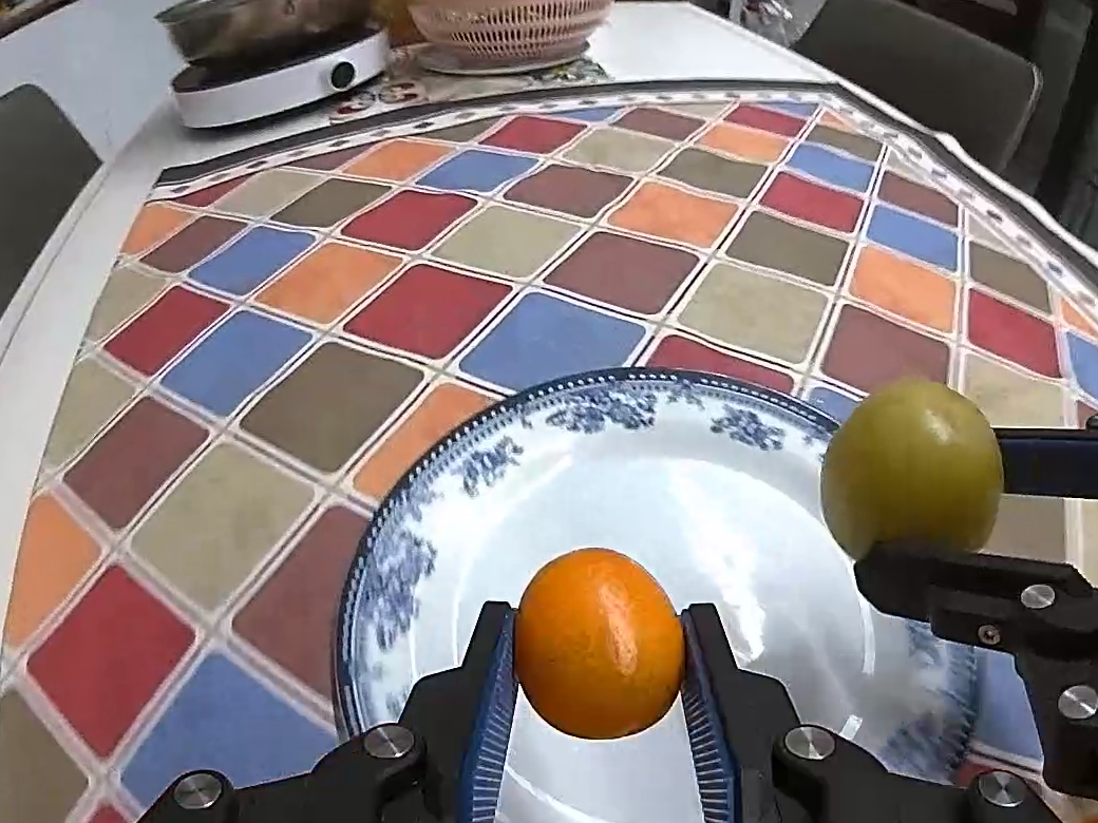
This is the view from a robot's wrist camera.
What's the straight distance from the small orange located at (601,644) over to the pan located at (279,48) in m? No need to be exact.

~0.66m

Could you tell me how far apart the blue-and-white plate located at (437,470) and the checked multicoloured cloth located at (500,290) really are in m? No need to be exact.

~0.13m

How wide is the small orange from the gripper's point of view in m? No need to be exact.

~0.03m

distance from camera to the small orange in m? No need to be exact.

~0.10m

